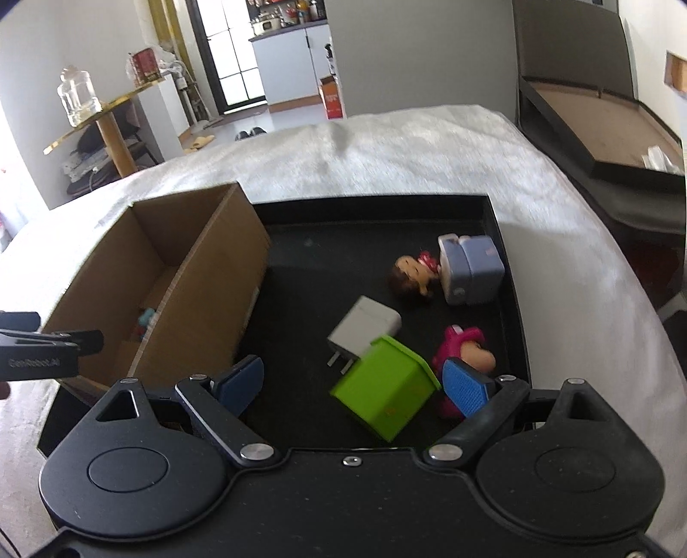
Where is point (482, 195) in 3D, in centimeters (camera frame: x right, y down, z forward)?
(12.9, -8.6, 29.2)

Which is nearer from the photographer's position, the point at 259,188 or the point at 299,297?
the point at 299,297

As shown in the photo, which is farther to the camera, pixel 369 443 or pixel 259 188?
pixel 259 188

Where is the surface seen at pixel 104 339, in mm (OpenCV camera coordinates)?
(-240, 56, 238)

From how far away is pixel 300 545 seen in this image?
0.03 m

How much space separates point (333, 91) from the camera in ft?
6.12

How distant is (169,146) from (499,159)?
6.235 feet

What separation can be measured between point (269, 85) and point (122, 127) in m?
1.51

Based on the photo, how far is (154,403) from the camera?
74 mm

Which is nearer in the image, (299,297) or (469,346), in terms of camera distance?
(469,346)

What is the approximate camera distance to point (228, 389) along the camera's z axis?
96 millimetres

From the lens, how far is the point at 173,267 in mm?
329

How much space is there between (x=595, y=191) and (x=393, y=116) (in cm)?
41.1

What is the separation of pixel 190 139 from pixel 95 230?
2.43 m

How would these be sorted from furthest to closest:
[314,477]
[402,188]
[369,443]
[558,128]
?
1. [558,128]
2. [402,188]
3. [369,443]
4. [314,477]

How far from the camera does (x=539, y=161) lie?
374 millimetres

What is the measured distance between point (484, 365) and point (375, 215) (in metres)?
0.20

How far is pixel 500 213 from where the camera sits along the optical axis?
323 mm

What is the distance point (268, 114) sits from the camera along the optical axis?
8.148ft

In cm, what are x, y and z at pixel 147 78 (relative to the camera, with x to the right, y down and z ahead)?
(-73.1, -72.5, 79.1)

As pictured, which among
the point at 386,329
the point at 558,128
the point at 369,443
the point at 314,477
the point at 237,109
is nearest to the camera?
the point at 314,477

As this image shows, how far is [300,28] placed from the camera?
1.93 m

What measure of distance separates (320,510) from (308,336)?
0.21 metres
